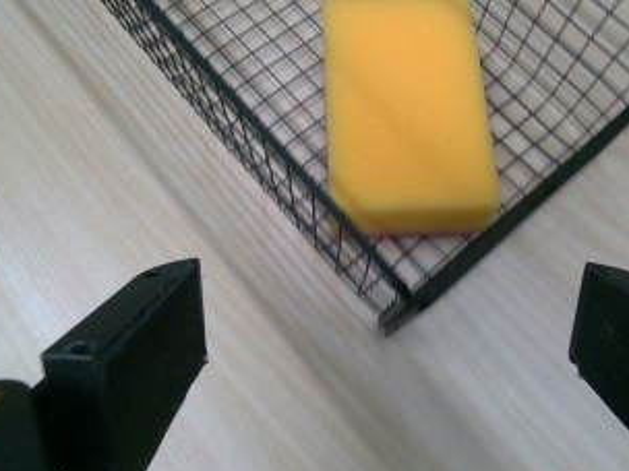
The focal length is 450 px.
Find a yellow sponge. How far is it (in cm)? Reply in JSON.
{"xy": [412, 170], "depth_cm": 18.1}
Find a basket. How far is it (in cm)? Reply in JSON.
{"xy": [582, 56], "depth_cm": 24.6}
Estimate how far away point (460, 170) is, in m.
0.18
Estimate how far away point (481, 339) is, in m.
0.20
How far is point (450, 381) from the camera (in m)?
0.19
